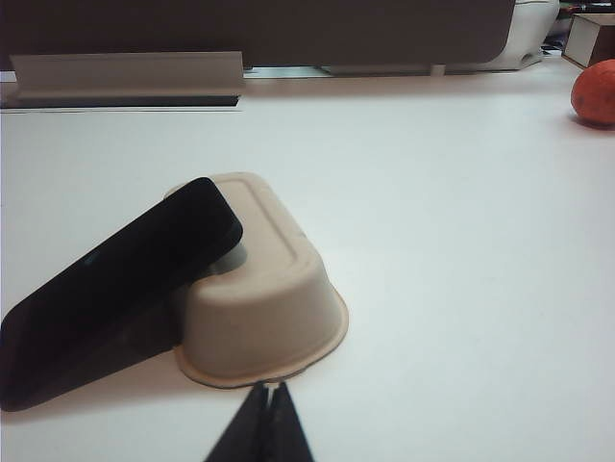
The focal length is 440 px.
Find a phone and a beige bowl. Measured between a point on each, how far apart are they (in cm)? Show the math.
Phone: pixel (101, 318), depth ≈ 23.9 cm
Beige bowl: pixel (265, 315), depth ≈ 24.3 cm
Gap across the image ≈ 8.9 cm
Depth gap = 24.3 - 23.9 = 0.4 cm
Total distance = sqrt(gap across the image^2 + depth gap^2) = sqrt(8.9^2 + 0.4^2) = 8.9 cm
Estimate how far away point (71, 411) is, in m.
0.239
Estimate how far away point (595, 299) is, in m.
0.304
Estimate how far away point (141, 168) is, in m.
0.481
